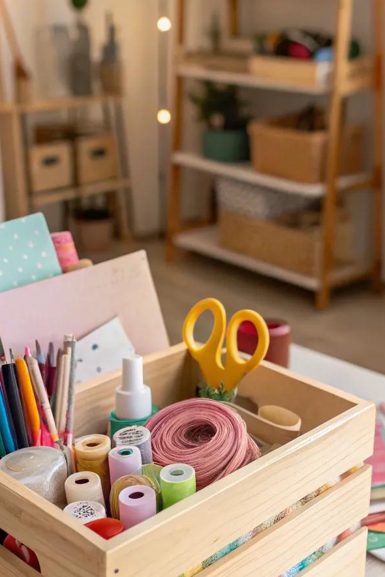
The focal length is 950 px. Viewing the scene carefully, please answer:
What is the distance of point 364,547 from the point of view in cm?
102

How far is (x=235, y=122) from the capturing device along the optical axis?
398 cm

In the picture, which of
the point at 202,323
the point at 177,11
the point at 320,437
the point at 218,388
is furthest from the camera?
the point at 177,11

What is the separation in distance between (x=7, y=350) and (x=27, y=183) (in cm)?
299

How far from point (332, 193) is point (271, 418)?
253cm

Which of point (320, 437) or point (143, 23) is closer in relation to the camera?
point (320, 437)

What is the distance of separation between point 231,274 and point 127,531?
334cm

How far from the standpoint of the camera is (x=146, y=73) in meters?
4.48

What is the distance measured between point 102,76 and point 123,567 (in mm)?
3637

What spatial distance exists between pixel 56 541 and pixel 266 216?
3167 millimetres

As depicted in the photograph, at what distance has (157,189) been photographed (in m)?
4.67

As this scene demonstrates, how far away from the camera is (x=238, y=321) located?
1139 millimetres

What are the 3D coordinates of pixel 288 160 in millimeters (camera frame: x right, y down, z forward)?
(362, -484, 3591)

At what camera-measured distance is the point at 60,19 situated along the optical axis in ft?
13.5

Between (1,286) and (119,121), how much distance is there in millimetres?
3401

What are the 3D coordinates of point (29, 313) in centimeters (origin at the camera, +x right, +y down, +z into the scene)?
(-19, 3, 109)

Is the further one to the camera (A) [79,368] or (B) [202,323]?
(B) [202,323]

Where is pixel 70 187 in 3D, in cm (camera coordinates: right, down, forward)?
(-53, -44, 412)

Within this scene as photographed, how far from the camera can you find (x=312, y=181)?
3.55 meters

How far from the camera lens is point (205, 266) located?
13.7ft

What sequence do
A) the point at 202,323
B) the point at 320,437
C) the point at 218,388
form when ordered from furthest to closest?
the point at 202,323 → the point at 218,388 → the point at 320,437

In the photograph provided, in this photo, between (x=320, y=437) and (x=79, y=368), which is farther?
(x=79, y=368)

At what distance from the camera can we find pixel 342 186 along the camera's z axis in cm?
363
